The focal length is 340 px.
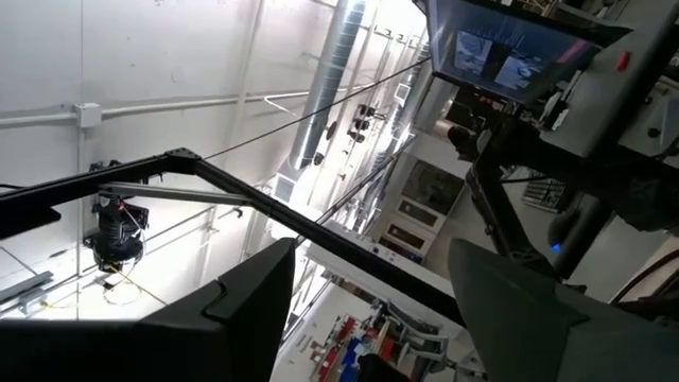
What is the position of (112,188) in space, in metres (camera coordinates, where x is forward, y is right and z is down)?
(0.691, -0.460, -0.008)

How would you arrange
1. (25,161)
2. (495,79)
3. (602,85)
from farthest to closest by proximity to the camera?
(25,161)
(495,79)
(602,85)

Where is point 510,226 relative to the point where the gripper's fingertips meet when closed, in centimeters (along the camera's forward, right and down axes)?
(39.6, 24.1, 3.2)

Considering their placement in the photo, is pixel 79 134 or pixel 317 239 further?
pixel 79 134

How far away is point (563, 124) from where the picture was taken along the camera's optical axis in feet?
3.78

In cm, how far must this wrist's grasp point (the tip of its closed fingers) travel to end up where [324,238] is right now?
67.5

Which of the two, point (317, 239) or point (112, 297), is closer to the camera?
point (317, 239)

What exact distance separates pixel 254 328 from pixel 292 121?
14.284 ft

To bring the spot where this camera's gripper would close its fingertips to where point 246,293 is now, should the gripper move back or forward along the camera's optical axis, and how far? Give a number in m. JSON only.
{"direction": "back", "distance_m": 0.041}

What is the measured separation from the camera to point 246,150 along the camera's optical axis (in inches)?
147.87

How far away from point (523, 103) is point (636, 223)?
3.151 feet

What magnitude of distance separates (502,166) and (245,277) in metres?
0.59

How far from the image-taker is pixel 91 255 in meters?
2.55

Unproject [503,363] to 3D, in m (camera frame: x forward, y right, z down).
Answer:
(0.077, 0.037, 0.039)

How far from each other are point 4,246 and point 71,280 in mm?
595

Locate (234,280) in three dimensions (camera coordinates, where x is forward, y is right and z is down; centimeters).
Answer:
(7.3, -2.2, 1.9)

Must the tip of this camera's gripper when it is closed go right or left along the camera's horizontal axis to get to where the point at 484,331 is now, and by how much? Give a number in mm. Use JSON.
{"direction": "right", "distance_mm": 25}

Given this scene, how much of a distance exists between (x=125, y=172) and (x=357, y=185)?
497.3 centimetres

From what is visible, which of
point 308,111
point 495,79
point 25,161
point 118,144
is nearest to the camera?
point 495,79

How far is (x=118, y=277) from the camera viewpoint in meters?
2.91

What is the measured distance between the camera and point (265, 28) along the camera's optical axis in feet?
10.25

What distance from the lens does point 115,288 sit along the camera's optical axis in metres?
2.94

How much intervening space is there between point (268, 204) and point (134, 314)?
10.856ft

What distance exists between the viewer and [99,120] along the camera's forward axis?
7.024ft

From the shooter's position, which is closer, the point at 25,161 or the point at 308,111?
the point at 25,161

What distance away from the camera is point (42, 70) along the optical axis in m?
1.80

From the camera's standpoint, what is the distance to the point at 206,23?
8.341ft
